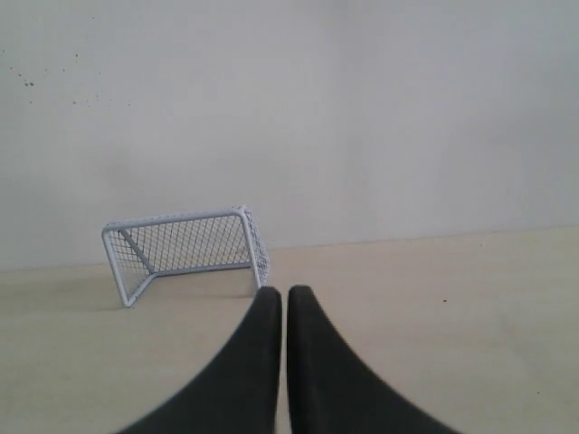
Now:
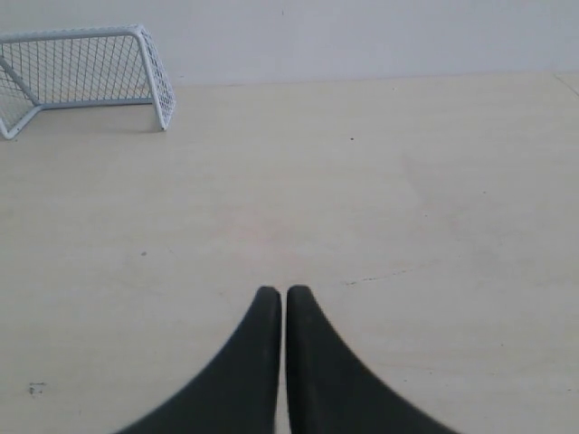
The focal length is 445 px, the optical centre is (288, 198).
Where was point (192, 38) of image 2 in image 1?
[285, 209]
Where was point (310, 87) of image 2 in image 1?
[396, 246]
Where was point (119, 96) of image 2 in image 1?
[222, 261]
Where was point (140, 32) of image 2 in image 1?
[243, 211]
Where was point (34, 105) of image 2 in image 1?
[150, 273]
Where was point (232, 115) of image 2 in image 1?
[323, 277]
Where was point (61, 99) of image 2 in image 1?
[172, 267]
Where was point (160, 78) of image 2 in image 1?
[258, 247]
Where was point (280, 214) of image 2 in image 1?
hidden
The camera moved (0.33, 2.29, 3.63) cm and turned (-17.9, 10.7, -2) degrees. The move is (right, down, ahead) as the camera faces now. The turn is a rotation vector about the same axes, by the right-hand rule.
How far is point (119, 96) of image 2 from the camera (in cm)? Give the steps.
Match in image 1: (222, 261)
Lens distortion: small
With the camera's turn undone = (222, 261) rotated by (17.9, -10.7, 2) degrees = (132, 116)
Parallax in y = 116 - 96 = 20 px
Pixels from centre = 116 - 198 = -82 px
Depth = (focal length * move down - pixels from centre * move ahead) / parallax = (445 * 2.29 - (-82) * 3.63) / 20 = (1019.05 - (-297.66)) / 20 = 1316.71 / 20 = 65.8 cm
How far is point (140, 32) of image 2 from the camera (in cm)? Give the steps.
Match in image 1: (243, 211)
Lens distortion: small
With the camera's turn undone = (243, 211) rotated by (17.9, -10.7, 2) degrees = (154, 62)
Parallax in y = 62 - 32 = 30 px
Pixels from centre = 62 - 198 = -136 px
Depth = (focal length * move down - pixels from centre * move ahead) / parallax = (445 * 2.29 - (-136) * 3.63) / 30 = (1019.05 - (-493.68)) / 30 = 1512.73 / 30 = 50.4 cm
